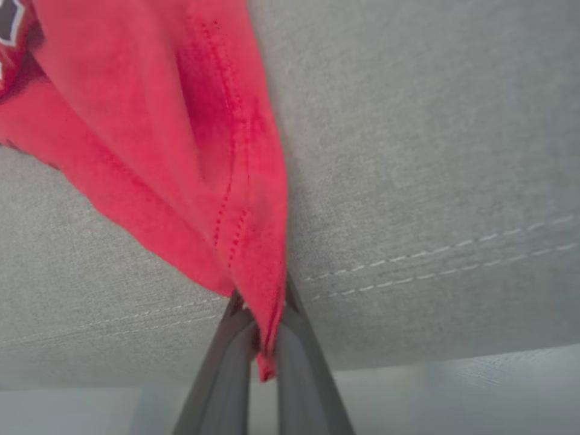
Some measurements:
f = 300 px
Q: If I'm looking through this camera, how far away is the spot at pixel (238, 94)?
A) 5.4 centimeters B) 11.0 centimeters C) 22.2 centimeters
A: B
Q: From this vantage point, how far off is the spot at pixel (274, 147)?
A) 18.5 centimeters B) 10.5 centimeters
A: B
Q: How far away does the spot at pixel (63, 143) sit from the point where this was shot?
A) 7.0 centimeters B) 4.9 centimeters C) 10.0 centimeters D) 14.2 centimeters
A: D
